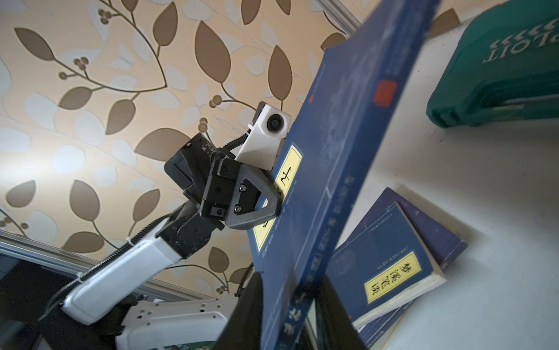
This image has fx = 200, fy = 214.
Input: To push the book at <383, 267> off the farther of the photo's left and right edges, which side of it do I poke, left or right?
Output: right
Input: If the picture stays fixed, which way must the frame move to put the green case at <499, 80> in the centre, left or right?
Output: right
Input: Is the claim 'the green case at <499, 80> is not on the right side of the photo' correct?
Output: no
